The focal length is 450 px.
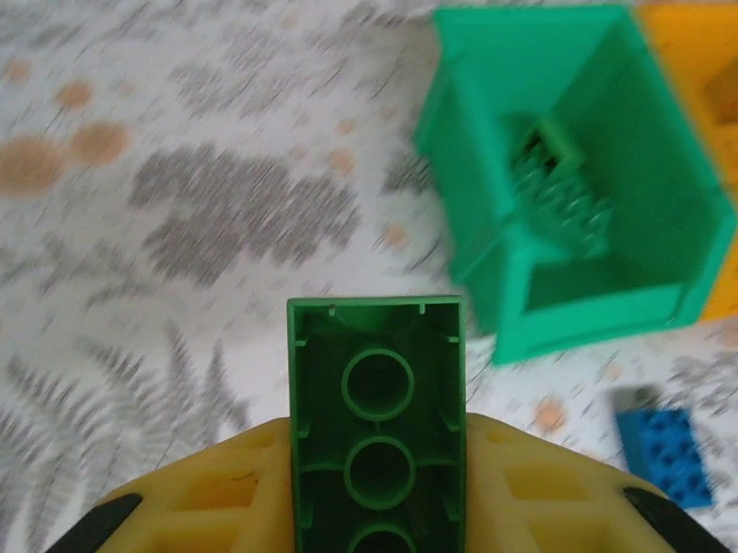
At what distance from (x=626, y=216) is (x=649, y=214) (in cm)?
1.6

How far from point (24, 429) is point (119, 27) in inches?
9.89

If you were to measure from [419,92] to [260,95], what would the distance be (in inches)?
4.23

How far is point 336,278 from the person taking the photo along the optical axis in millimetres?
254

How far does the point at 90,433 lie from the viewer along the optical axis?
21.0 cm

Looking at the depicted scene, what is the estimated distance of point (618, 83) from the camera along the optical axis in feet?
0.840

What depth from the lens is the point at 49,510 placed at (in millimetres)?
197

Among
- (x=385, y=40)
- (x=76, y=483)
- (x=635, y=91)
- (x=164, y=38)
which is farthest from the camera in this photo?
(x=385, y=40)

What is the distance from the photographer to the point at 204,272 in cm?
24.4

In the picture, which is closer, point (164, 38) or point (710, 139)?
point (710, 139)

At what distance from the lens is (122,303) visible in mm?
232

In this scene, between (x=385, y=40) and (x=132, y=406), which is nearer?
(x=132, y=406)

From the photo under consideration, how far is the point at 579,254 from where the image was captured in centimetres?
27.4

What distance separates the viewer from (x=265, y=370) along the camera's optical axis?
0.231 metres

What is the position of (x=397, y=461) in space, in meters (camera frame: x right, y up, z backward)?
(0.005, -0.036, -0.087)

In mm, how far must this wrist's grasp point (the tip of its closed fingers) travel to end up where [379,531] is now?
17

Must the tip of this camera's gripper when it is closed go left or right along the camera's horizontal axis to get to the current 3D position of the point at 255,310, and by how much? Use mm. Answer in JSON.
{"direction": "left", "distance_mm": 65}

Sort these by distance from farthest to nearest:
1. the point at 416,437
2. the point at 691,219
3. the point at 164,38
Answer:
1. the point at 164,38
2. the point at 691,219
3. the point at 416,437

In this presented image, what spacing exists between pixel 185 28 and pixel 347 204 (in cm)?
17.0

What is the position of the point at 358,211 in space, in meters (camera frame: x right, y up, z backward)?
(-0.009, 0.040, -0.271)

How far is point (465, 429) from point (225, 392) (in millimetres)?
172

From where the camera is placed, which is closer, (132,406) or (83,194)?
(132,406)

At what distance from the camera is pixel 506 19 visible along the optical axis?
0.773 feet

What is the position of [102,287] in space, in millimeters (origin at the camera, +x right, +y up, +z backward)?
(-142, -5, -234)

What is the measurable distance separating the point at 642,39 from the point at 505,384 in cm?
20.4

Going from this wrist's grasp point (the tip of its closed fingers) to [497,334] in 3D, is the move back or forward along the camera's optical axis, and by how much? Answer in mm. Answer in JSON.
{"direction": "forward", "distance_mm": 117}

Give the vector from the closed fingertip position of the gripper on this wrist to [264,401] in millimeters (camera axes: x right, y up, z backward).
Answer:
(-56, -28, -132)
